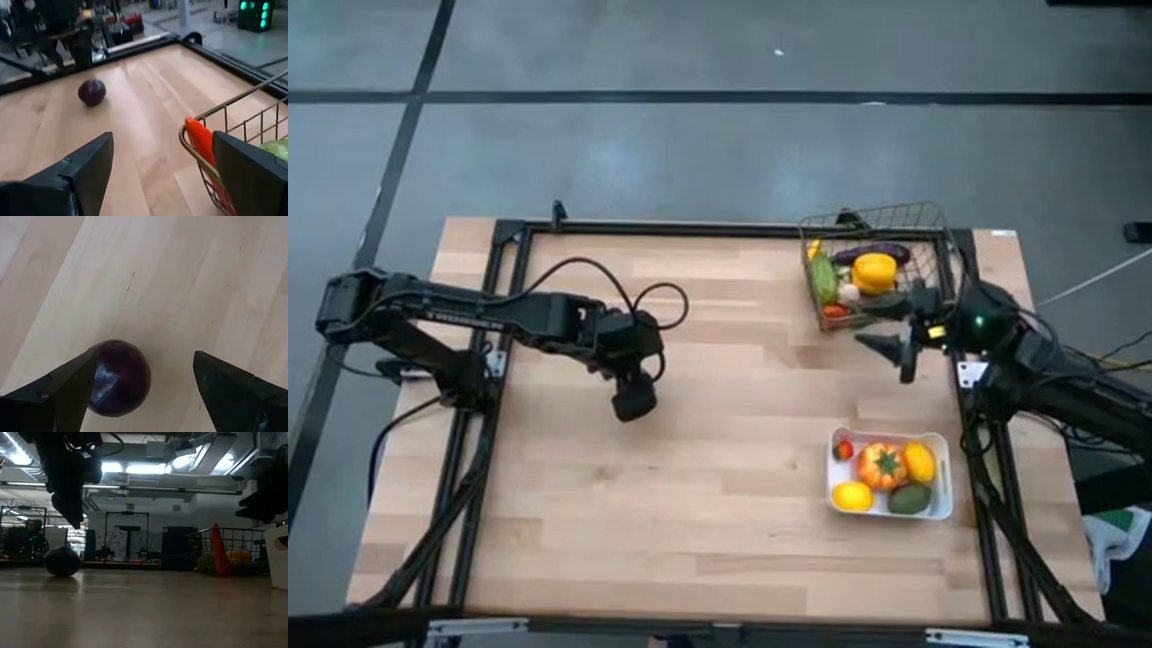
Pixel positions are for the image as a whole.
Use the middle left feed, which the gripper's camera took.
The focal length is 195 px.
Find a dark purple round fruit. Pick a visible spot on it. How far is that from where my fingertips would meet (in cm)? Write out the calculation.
Where the fingertips would meet: pixel (146, 360), depth ≈ 11.0 cm
Dark purple round fruit: pixel (117, 377), depth ≈ 15.7 cm
Ahead = object depth - fingertip depth = 15.7 - 11.0 = 4.7 cm
Right of the fingertips ≈ -1.9 cm
Down from the fingertips ≈ 2.2 cm
Straight-line distance = sqrt(ahead^2 + right^2 + down^2) = sqrt(4.7^2 + (-1.9)^2 + 2.2^2) = 5.5 cm
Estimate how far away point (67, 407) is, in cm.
6.9
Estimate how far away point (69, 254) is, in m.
0.21
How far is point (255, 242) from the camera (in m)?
0.23
